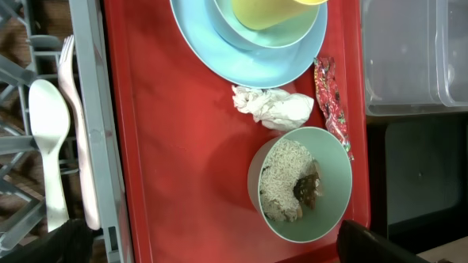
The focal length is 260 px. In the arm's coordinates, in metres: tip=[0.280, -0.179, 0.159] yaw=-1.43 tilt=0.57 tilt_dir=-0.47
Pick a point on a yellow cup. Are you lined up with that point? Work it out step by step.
Yellow cup: pixel (260, 13)
Spot straight below the gripper: (154, 175)
Gap right in the image ~ 0.088 m
Gap up in the image ~ 0.152 m
Image right, in the arm's axes = (cos(yaw), sin(yaw)) = (cos(-1.43), sin(-1.43)) = (0.140, -0.990)
Image up, in the arm's axes = (-sin(yaw), cos(yaw)) = (0.990, 0.140)
Move = gap right * image right + gap up * image up = 0.088 * (0.140, -0.990) + 0.152 * (0.990, 0.140) = (0.163, -0.066) m
New position = tip + move = (0.280, -0.179) + (0.163, -0.066) = (0.443, -0.245) m
Length of the move = sqrt(0.163**2 + (-0.066)**2) = 0.176 m
Lined up (within 0.02 m)? 0.176 >= 0.02, so no
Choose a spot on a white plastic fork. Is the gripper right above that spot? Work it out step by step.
White plastic fork: pixel (65, 68)
Spot straight below the gripper: (154, 175)
Gap right in the image ~ -0.072 m
Gap up in the image ~ 0.088 m
Image right, in the arm's axes = (cos(yaw), sin(yaw)) = (cos(-1.43), sin(-1.43)) = (0.140, -0.990)
Image up, in the arm's axes = (-sin(yaw), cos(yaw)) = (0.990, 0.140)
Move = gap right * image right + gap up * image up = -0.072 * (0.140, -0.990) + 0.088 * (0.990, 0.140) = (0.077, 0.084) m
New position = tip + move = (0.280, -0.179) + (0.077, 0.084) = (0.357, -0.095) m
Length of the move = sqrt(0.077**2 + 0.084**2) = 0.114 m
Lined up (within 0.02 m)? 0.114 >= 0.02, so no
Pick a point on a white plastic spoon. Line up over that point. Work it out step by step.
White plastic spoon: pixel (49, 114)
Spot straight below the gripper: (154, 175)
Gap right in the image ~ -0.083 m
Gap up in the image ~ 0.053 m
Image right, in the arm's axes = (cos(yaw), sin(yaw)) = (cos(-1.43), sin(-1.43)) = (0.140, -0.990)
Image up, in the arm's axes = (-sin(yaw), cos(yaw)) = (0.990, 0.140)
Move = gap right * image right + gap up * image up = -0.083 * (0.140, -0.990) + 0.053 * (0.990, 0.140) = (0.041, 0.090) m
New position = tip + move = (0.280, -0.179) + (0.041, 0.090) = (0.321, -0.089) m
Length of the move = sqrt(0.041**2 + 0.090**2) = 0.099 m
Lined up already (within 0.02 m)? 0.099 >= 0.02, so no
